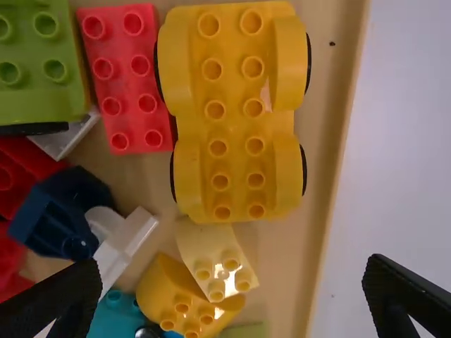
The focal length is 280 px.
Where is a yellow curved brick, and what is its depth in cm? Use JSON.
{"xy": [171, 299], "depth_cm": 15.7}
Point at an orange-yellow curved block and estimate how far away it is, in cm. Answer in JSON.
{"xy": [234, 59], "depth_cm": 11.0}
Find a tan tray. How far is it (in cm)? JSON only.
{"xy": [290, 244], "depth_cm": 16.8}
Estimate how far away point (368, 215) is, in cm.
16.2
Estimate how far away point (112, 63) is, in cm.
11.8
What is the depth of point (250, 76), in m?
0.112
